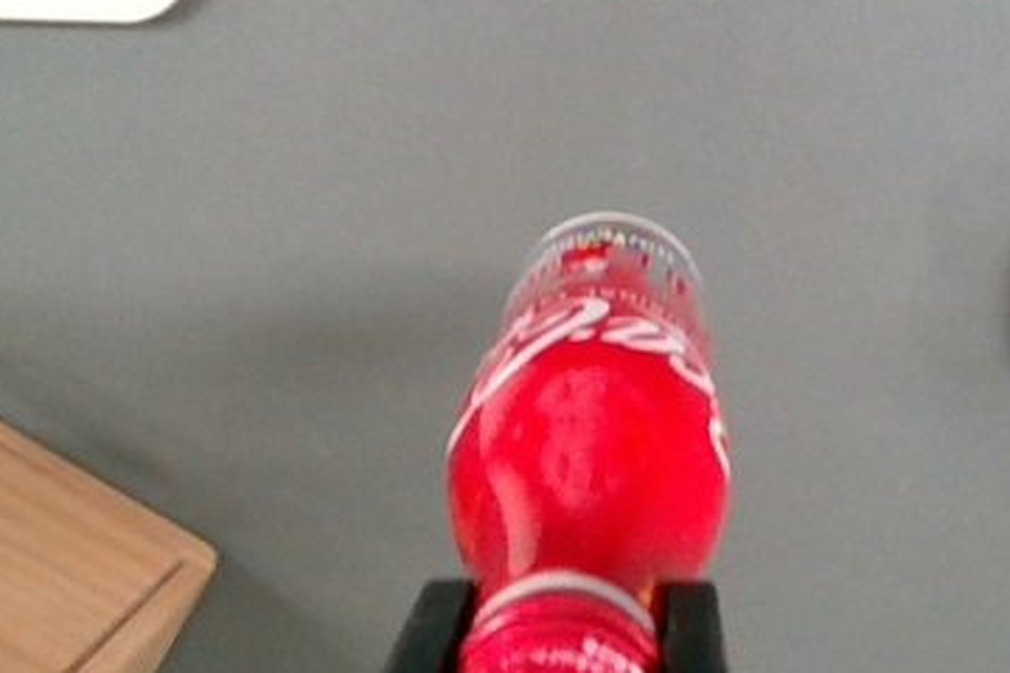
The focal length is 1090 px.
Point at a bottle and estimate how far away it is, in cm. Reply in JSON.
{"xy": [587, 452], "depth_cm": 17.4}
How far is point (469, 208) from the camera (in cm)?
54.8
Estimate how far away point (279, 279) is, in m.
0.56
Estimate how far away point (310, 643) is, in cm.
60.3
